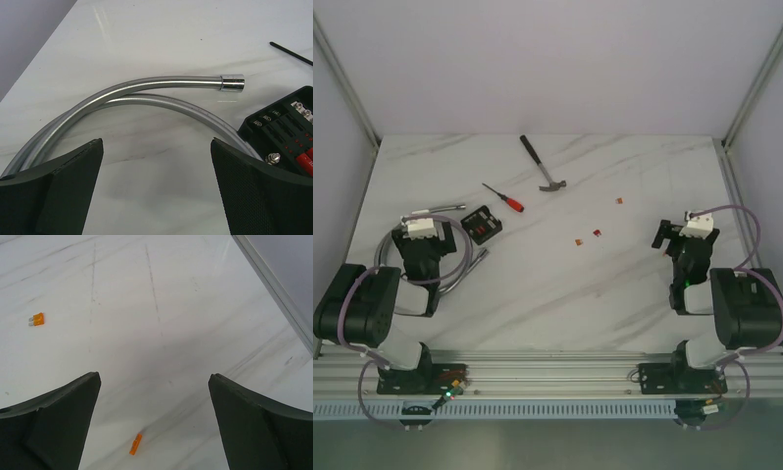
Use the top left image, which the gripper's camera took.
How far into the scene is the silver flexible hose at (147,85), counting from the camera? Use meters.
0.233 meters
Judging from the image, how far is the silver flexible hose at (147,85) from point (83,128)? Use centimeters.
9.4 centimeters
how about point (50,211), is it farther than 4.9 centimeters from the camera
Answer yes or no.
yes
